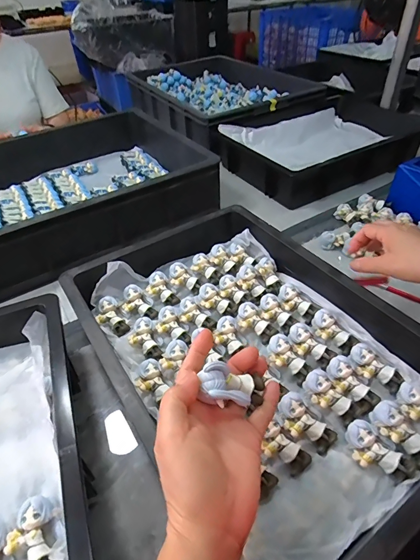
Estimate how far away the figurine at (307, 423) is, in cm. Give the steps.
Edge pixels: (280, 399), (328, 450)
Physical size ≈ 7.3 cm
Size in the image = √((328 − 280)² + (450 − 399)²) = 70 px
Focal length ≈ 350 px
Depth = focal length × physical size / size in the image = 350 × 7.3 / 70 = 36.5 cm
